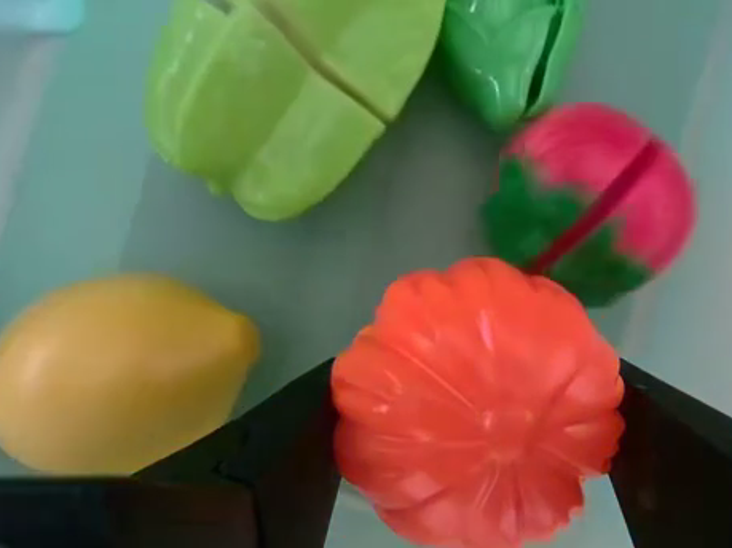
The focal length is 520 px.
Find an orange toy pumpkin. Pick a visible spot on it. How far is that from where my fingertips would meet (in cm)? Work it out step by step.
Where the fingertips would meet: at (475, 382), depth ≈ 11.0 cm
Orange toy pumpkin: at (477, 384), depth ≈ 8.0 cm
Forward = object depth - fingertip depth = 8.0 - 11.0 = -3.0 cm
Right of the fingertips ≈ -0.2 cm
Down from the fingertips ≈ -0.5 cm
Straight-line distance = √(forward² + right² + down²) = √((-3.0)² + (-0.2)² + (-0.5)²) = 3.0 cm
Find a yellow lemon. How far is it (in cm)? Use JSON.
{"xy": [120, 364], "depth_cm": 9.1}
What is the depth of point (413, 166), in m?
0.14
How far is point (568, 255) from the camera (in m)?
0.11
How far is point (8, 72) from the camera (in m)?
0.13
